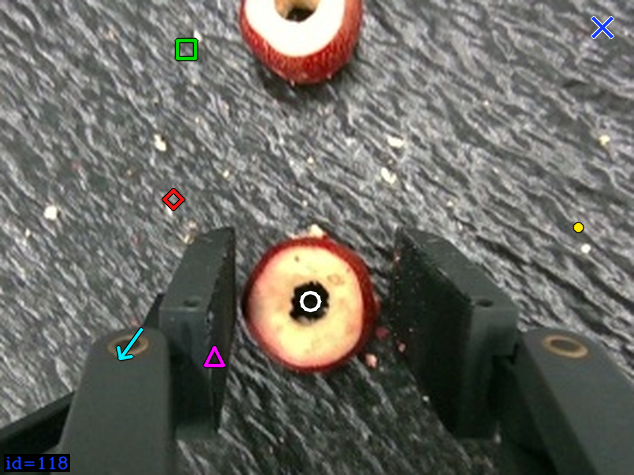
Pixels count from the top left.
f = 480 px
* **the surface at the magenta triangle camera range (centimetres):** 7.4
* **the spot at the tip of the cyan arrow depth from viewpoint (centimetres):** 6.4
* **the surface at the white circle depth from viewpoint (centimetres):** 10.6
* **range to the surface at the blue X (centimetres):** 11.2
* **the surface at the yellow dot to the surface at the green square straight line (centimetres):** 10.9
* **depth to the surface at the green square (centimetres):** 12.8
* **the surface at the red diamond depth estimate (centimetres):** 12.7
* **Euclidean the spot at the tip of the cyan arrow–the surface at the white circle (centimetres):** 5.0
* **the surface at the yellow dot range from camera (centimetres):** 11.4
